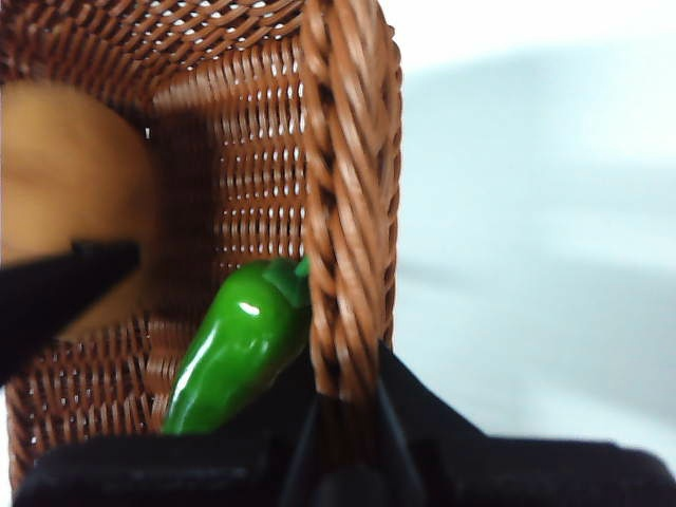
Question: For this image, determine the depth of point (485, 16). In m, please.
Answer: 0.326 m, roughly.

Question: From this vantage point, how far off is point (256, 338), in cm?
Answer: Maybe 13.4 cm.

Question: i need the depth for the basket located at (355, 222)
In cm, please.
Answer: About 9.7 cm from the camera.

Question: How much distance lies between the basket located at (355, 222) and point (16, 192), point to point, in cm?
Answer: About 14.9 cm, straight-line.

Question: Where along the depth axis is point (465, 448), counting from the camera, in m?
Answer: Somewhere near 0.057 m.

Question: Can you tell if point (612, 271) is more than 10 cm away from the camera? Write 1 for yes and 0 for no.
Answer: 1

